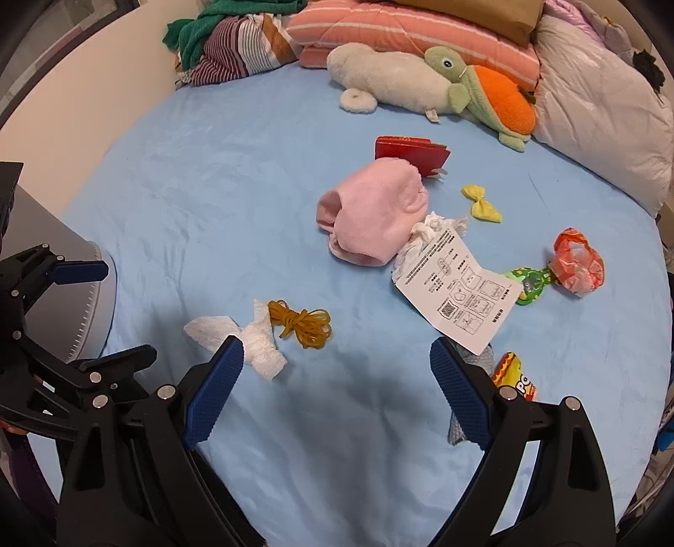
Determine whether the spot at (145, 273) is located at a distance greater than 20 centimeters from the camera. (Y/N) Y
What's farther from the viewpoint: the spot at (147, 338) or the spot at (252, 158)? the spot at (252, 158)
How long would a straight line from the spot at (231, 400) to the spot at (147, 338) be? 15.7 centimeters
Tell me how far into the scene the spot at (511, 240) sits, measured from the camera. 28.4 centimeters
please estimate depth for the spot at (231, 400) 23.4 centimeters
